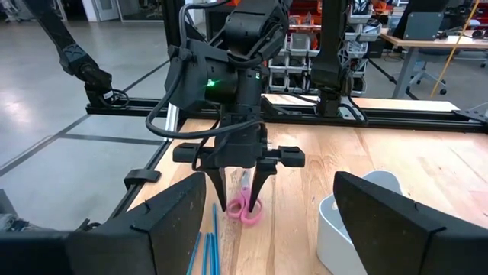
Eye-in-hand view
**Estimate how much forward motion is left before the fingertips draw level with the scissors. Answer in m.**
0.235 m more.

**up or down in the picture so the gripper points at the scissors**
It's down.

**How big is the sideways gap from the hand to the scissors, and which way? Answer in m.**
Approximately 0.023 m to the left.

